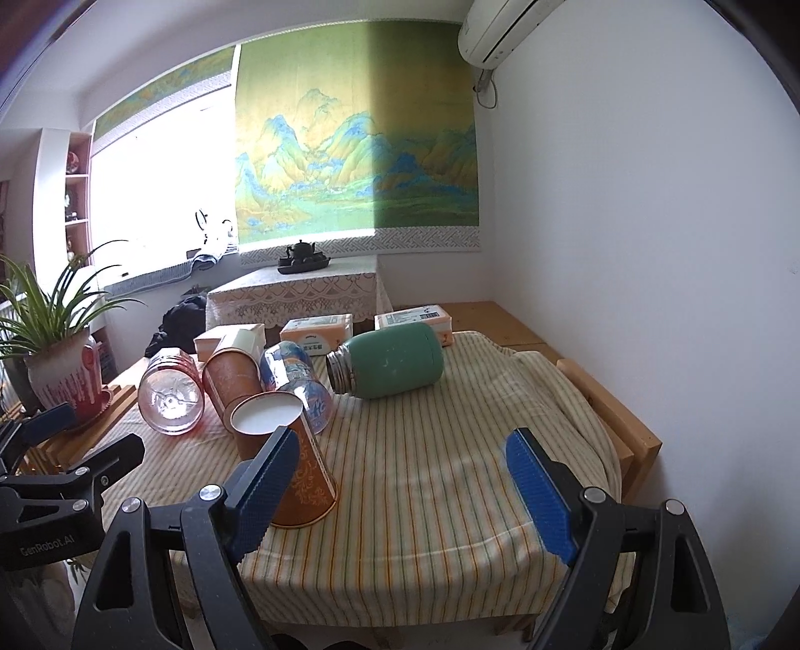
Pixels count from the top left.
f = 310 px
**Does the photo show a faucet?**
No.

**Work out how long the green flask is. Answer in a sentence.**
The estimate for the length of the green flask is 5.0 inches.

